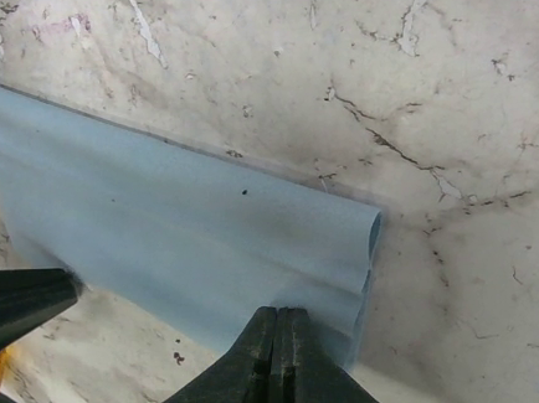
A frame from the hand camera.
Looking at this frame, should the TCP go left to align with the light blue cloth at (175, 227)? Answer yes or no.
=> Yes
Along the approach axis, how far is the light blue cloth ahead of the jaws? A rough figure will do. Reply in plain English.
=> Still 2 cm.
